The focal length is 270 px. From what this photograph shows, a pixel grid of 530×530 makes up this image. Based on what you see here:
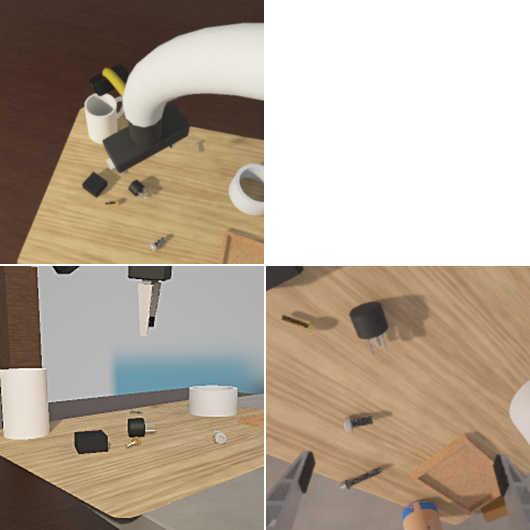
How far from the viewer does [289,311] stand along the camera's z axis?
0.231 m

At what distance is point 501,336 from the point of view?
0.889ft

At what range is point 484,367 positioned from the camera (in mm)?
291

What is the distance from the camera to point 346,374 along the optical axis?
27.3 cm

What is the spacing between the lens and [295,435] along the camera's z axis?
1.015 ft

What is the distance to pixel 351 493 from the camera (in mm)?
381

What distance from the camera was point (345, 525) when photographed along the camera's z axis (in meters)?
0.423
